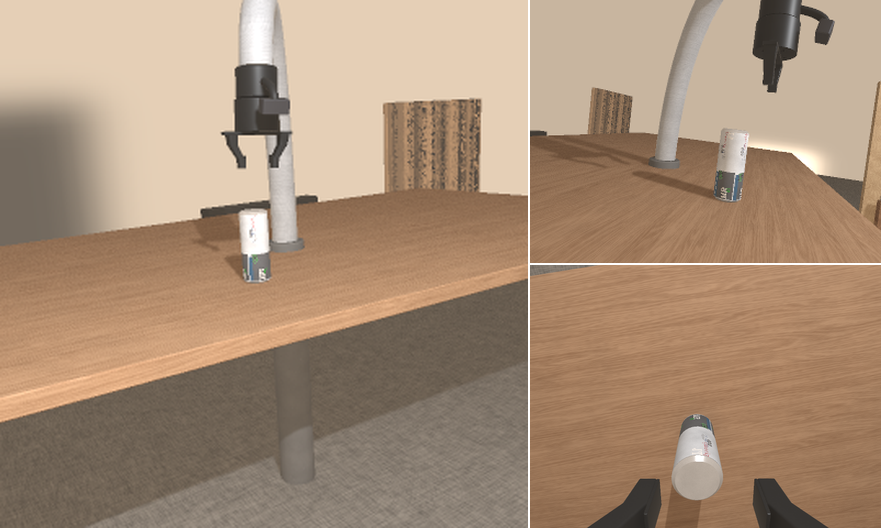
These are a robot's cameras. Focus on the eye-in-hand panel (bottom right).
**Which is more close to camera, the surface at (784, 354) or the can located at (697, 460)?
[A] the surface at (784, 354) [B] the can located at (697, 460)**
[B] the can located at (697, 460)

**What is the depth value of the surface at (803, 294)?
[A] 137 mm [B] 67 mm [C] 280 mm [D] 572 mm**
[C] 280 mm

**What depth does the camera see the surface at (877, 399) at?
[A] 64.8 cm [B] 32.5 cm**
[B] 32.5 cm

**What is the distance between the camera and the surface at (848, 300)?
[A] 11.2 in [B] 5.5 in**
[A] 11.2 in

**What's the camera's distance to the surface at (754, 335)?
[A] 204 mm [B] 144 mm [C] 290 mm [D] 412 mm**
[C] 290 mm

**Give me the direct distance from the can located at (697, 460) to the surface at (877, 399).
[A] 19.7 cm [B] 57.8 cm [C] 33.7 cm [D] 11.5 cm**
[C] 33.7 cm

